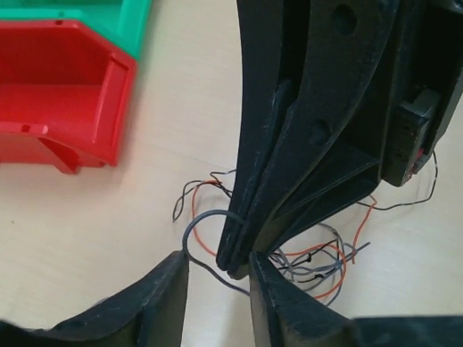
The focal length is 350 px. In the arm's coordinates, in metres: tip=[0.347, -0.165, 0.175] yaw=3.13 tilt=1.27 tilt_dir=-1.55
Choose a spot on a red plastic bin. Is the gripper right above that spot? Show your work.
Red plastic bin: pixel (37, 91)
Spot straight below the gripper: (219, 260)
Error right in the picture ≈ -0.225 m
Error up in the picture ≈ 0.236 m
Picture right, in the arm's axes = (cos(yaw), sin(yaw)) = (cos(3.13), sin(3.13)) = (-1.000, 0.012)
Picture up, in the arm's axes = (-sin(yaw), cos(yaw)) = (-0.012, -1.000)
Move = error right × picture right + error up × picture up = -0.225 × (-1.000, 0.012) + 0.236 × (-0.012, -1.000) = (0.222, -0.239) m
New position = tip + move = (0.347, -0.165) + (0.222, -0.239) = (0.569, -0.404) m
Length of the move = √(0.222² + (-0.239)²) = 0.326 m
Lined up (within 0.02 m)? 0.326 ≥ 0.02, so no
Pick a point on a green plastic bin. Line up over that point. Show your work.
Green plastic bin: pixel (119, 20)
Spot straight below the gripper: (219, 260)
Error right in the picture ≈ -0.117 m
Error up in the picture ≈ 0.283 m
Picture right, in the arm's axes = (cos(yaw), sin(yaw)) = (cos(3.13), sin(3.13)) = (-1.000, 0.012)
Picture up, in the arm's axes = (-sin(yaw), cos(yaw)) = (-0.012, -1.000)
Move = error right × picture right + error up × picture up = -0.117 × (-1.000, 0.012) + 0.283 × (-0.012, -1.000) = (0.114, -0.284) m
New position = tip + move = (0.347, -0.165) + (0.114, -0.284) = (0.461, -0.449) m
Length of the move = √(0.114² + (-0.284)²) = 0.306 m
Lined up before moving (within 0.02 m)? 0.306 ≥ 0.02, so no
